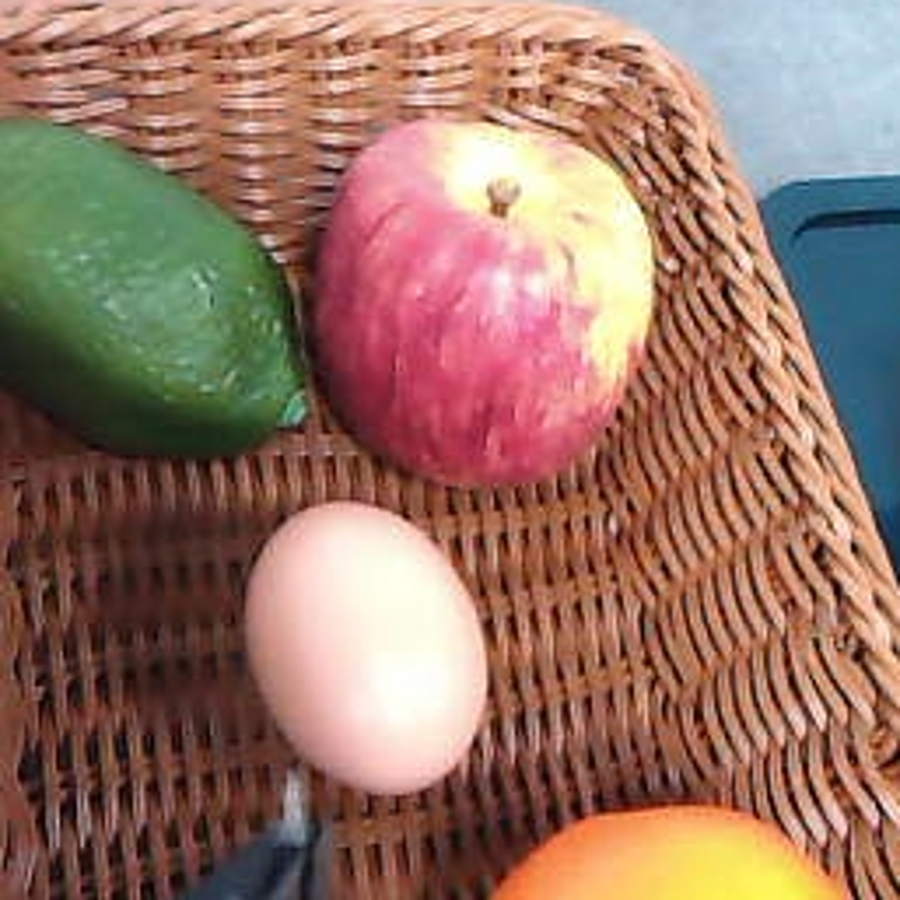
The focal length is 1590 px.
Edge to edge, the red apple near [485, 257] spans 7 centimetres.
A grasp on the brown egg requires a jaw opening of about 4 centimetres.
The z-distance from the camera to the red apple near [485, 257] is 31 centimetres.
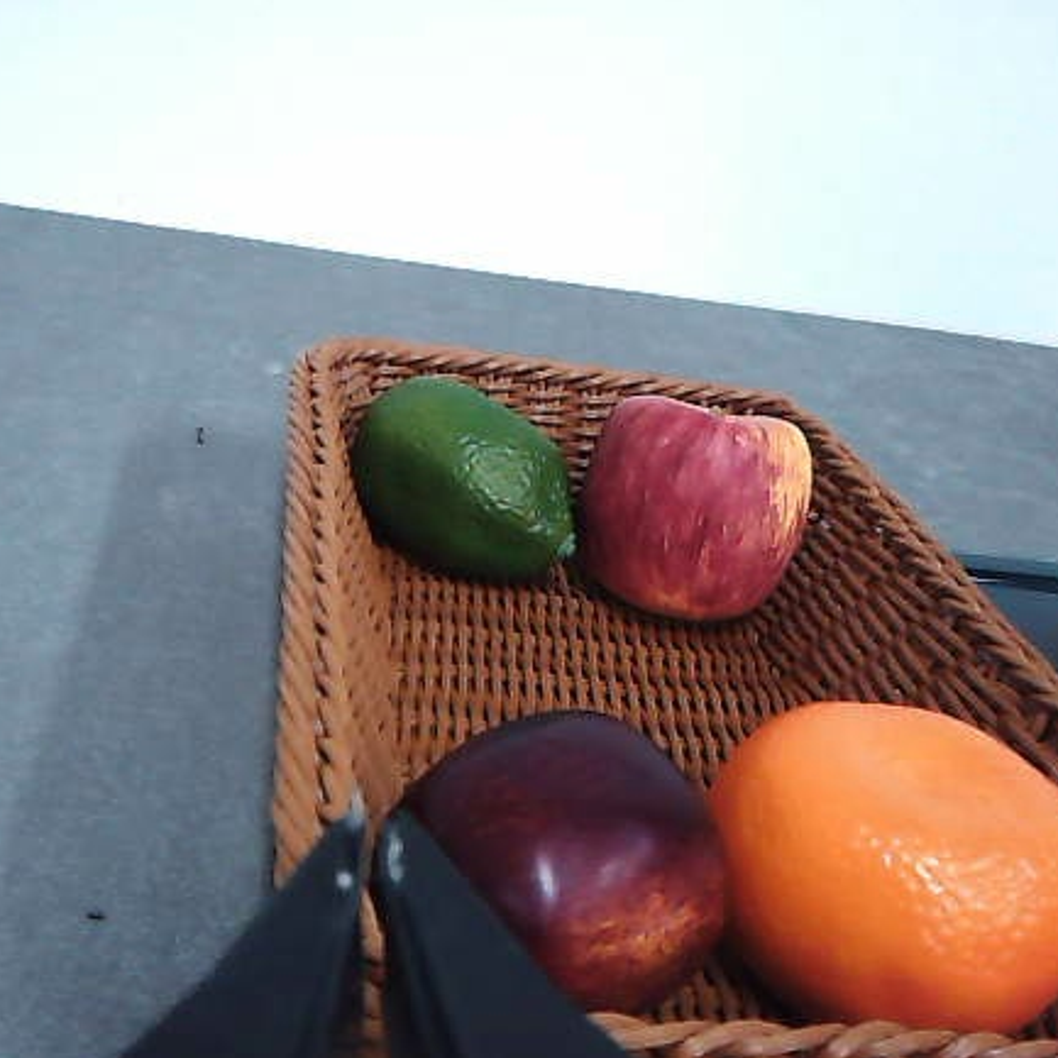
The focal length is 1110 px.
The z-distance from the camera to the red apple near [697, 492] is 34 centimetres.
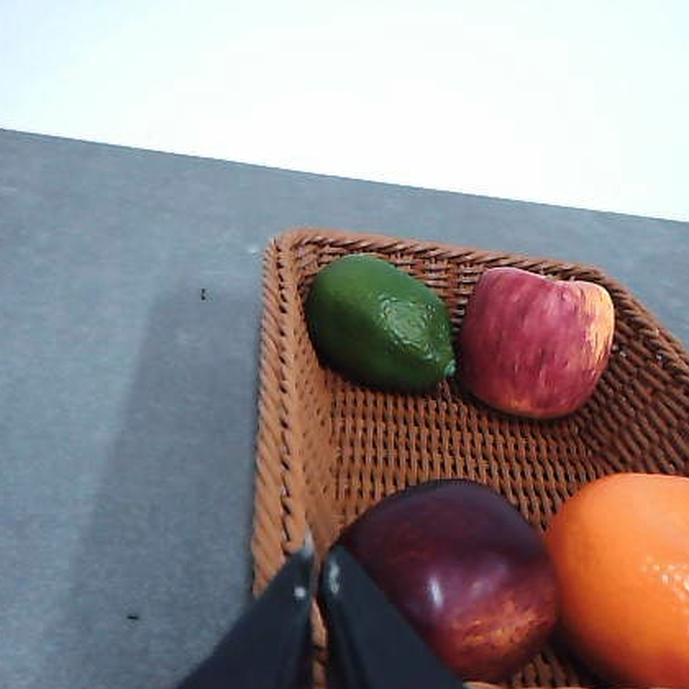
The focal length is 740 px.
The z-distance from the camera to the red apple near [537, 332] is 33 centimetres.
